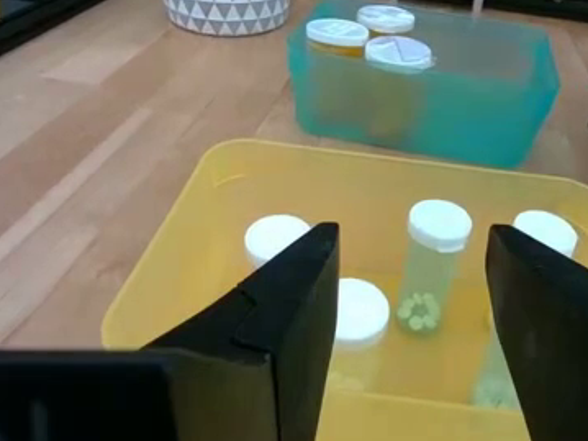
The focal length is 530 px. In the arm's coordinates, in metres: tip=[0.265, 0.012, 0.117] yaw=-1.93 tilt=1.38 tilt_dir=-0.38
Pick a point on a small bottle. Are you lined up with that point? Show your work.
Small bottle: at (439, 220)
Where the gripper would land if it went straight down: below the image
Gap right in the image ≈ 0.028 m
Gap up in the image ≈ 0.097 m
Image right, in the arm's axes = (cos(yaw), sin(yaw)) = (cos(-1.93), sin(-1.93)) = (-0.352, -0.936)
Image up, in the arm's axes = (-sin(yaw), cos(yaw)) = (0.936, -0.352)
Move = gap right * image right + gap up * image up = 0.028 * (-0.352, -0.936) + 0.097 * (0.936, -0.352) = (0.081, -0.060) m
Goal = tip + move = (0.265, 0.012) + (0.081, -0.060) = (0.346, -0.048) m
Distance to move = sqrt(0.081^2 + (-0.060)^2) = 0.101 m
Lined up (within 0.02 m)? 0.101 >= 0.02, so no
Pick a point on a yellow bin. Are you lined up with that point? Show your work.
Yellow bin: at (257, 179)
Where the gripper would land if it went straight down: below the image
Gap right in the image ≈ -0.055 m
Gap up in the image ≈ 0.136 m
Image right, in the arm's axes = (cos(yaw), sin(yaw)) = (cos(-1.93), sin(-1.93)) = (-0.352, -0.936)
Image up, in the arm's axes = (-sin(yaw), cos(yaw)) = (0.936, -0.352)
Move = gap right * image right + gap up * image up = -0.055 * (-0.352, -0.936) + 0.136 * (0.936, -0.352) = (0.147, 0.004) m
Goal = tip + move = (0.265, 0.012) + (0.147, 0.004) = (0.412, 0.016) m
Distance to move = sqrt(0.147^2 + 0.004^2) = 0.147 m
Lined up (within 0.02 m)? 0.147 >= 0.02, so no
